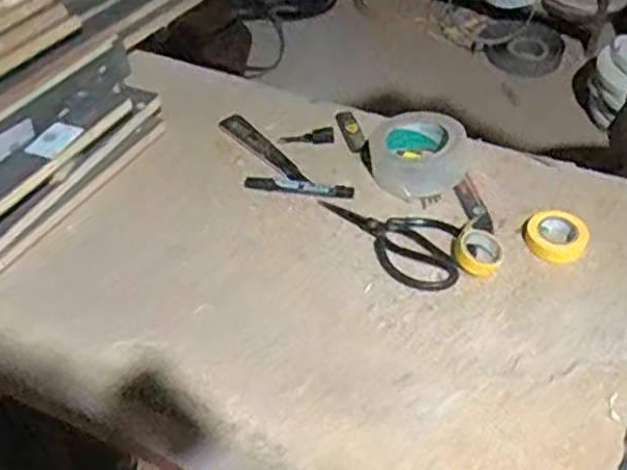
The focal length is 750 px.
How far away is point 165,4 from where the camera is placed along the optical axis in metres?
1.06

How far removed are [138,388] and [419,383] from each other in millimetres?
260

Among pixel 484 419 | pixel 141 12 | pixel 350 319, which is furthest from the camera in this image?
pixel 141 12

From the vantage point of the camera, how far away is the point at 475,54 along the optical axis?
2.60 m

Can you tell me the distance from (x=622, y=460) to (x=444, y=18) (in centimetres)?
228.0

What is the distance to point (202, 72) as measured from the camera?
3.211 feet

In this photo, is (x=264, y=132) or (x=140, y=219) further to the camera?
(x=264, y=132)

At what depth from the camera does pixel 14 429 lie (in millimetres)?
1393

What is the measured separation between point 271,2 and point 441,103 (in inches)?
32.91

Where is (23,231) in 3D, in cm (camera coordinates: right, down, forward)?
(-30.7, -0.4, 80.5)

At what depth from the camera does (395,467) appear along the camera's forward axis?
63.1 cm

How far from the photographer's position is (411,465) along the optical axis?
2.071 ft

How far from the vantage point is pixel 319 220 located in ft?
2.74

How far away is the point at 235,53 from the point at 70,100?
1614 mm

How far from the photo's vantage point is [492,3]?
2640mm

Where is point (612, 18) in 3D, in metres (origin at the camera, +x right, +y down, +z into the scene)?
(0.983, -0.712, 2.408)

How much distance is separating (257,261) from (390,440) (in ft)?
0.84

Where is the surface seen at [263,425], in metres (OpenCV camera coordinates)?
(-0.044, 0.168, 0.658)

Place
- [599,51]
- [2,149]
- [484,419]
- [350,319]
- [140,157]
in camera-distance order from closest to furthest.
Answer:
[484,419] → [350,319] → [2,149] → [140,157] → [599,51]

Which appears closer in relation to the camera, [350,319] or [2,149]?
[350,319]

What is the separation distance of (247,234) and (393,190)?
0.580 feet

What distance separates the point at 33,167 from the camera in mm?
816
